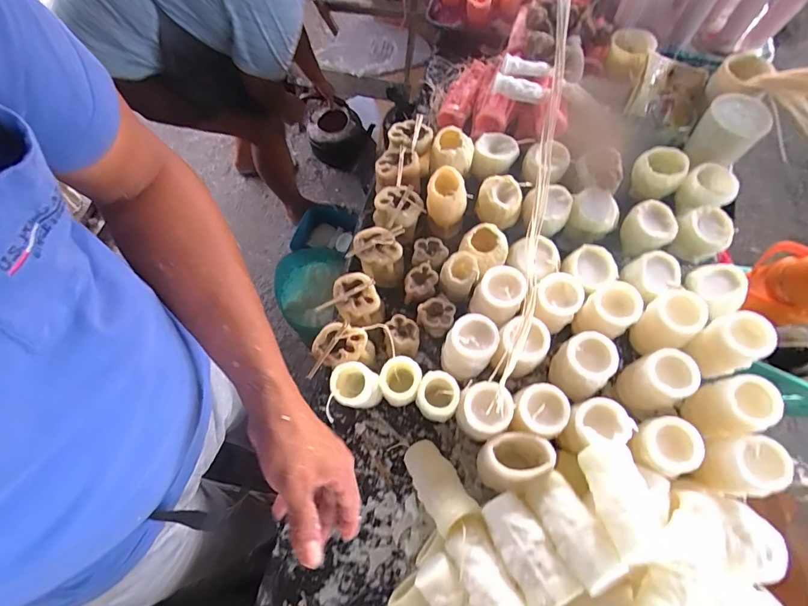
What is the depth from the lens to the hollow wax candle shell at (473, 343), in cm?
56.6
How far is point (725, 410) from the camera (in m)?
0.494
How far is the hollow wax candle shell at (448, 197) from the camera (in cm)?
66.0
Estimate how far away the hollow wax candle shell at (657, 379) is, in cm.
55.2
